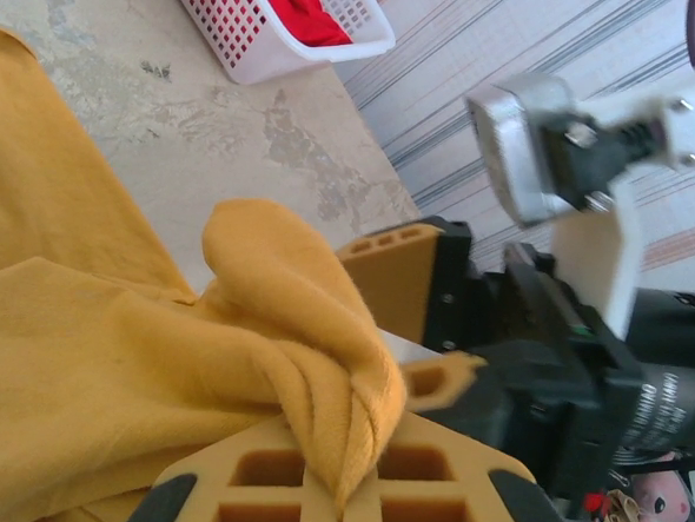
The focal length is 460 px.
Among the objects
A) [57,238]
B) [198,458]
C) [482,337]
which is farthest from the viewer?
[57,238]

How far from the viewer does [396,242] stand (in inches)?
8.20

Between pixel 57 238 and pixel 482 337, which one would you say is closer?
pixel 482 337

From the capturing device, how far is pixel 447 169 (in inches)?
28.40

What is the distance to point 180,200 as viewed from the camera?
14.88 inches

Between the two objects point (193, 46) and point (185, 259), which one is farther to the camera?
point (193, 46)

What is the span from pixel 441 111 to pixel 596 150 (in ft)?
1.981

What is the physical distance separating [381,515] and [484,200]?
70.1 centimetres

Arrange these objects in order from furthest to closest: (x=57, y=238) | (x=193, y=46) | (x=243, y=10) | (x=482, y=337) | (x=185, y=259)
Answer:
(x=193, y=46) → (x=243, y=10) → (x=185, y=259) → (x=57, y=238) → (x=482, y=337)

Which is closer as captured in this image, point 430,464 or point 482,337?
point 430,464

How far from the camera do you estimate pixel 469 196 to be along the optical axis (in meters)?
0.722

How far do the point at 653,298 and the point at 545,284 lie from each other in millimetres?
41

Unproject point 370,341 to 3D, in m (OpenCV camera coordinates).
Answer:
(0.004, 0.013, 0.078)

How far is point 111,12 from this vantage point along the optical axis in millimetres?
397

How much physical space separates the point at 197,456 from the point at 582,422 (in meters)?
0.097

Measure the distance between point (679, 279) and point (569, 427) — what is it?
658 millimetres

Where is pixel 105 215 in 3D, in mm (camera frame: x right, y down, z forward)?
(-168, -32, 312)

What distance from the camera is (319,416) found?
71 mm

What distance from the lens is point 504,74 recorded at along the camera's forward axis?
634mm

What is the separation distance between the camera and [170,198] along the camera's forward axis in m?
0.370

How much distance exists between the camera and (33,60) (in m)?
0.311

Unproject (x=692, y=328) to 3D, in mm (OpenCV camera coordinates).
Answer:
(116, 23, 157)
